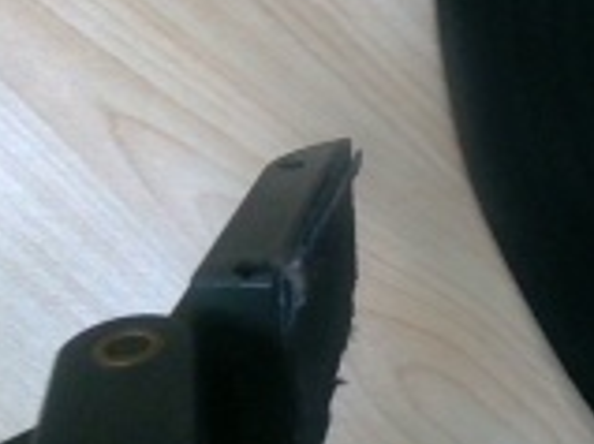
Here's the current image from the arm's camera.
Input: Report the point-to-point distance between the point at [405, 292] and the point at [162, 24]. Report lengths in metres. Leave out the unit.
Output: 0.092
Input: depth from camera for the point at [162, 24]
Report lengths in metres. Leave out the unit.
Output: 0.214
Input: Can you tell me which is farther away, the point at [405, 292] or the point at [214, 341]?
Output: point at [405, 292]
